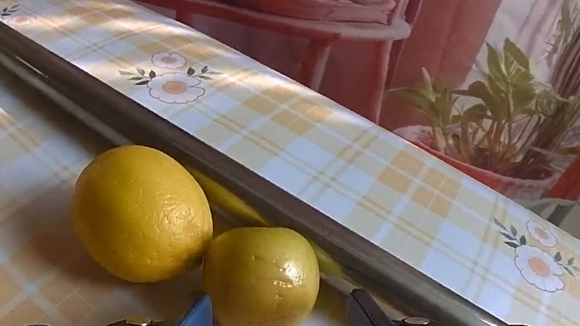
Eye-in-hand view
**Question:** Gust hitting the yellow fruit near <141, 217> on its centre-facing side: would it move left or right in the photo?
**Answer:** left

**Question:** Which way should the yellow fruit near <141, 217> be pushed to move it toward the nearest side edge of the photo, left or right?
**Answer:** left

